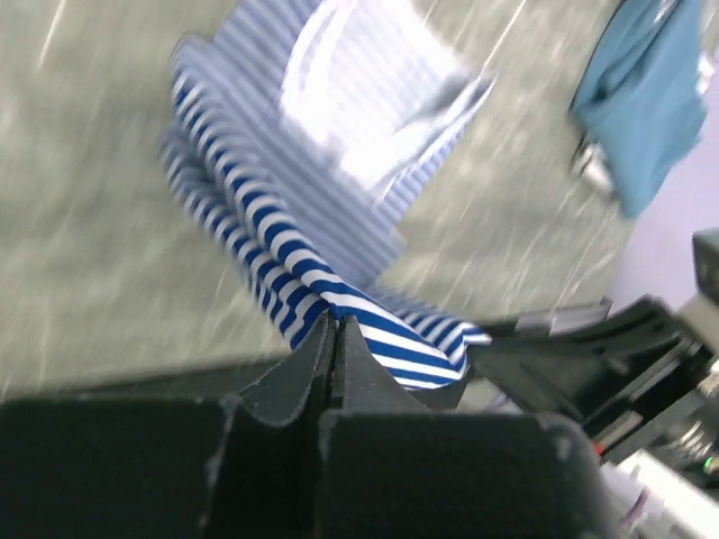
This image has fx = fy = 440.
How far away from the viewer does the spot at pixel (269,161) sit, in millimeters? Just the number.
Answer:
278
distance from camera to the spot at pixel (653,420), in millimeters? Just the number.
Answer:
240
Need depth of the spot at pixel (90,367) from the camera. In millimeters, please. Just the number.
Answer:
282
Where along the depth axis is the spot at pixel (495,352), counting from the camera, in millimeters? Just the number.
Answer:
282
